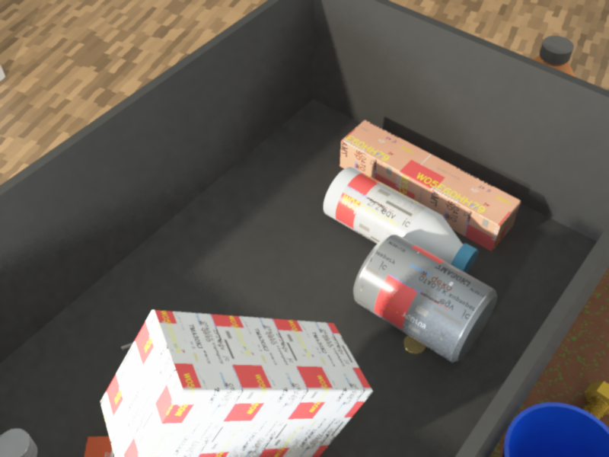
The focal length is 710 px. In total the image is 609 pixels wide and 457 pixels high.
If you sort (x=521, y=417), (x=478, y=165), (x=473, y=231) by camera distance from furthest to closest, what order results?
1. (x=478, y=165)
2. (x=473, y=231)
3. (x=521, y=417)

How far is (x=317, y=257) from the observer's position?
0.718 meters

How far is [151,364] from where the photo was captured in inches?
17.27

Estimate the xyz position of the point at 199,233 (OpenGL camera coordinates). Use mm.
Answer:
(-110, -5, -738)

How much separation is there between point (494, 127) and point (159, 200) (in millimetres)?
349

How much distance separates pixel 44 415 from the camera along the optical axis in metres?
0.608

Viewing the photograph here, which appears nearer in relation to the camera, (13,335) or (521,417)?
(521,417)

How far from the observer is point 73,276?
665mm

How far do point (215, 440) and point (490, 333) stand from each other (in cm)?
31.0

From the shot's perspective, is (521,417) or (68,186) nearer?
(521,417)

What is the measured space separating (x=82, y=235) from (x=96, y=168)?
6.9 cm

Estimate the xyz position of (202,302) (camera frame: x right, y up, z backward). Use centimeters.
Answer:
(-9.9, -7.2, -68.2)

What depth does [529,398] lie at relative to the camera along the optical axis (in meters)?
0.620

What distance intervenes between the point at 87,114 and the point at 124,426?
1.664 m

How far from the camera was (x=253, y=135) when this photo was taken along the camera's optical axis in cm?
80.3

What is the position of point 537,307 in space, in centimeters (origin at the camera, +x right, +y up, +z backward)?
(22.3, -7.5, -67.8)

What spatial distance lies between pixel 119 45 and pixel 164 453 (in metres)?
1.946

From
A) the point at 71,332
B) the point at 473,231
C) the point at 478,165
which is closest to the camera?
the point at 71,332

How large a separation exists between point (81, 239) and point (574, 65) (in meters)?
1.854

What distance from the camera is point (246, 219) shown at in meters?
0.750

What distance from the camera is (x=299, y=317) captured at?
0.671 meters

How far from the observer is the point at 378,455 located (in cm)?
58.5

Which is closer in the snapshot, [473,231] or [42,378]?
[42,378]
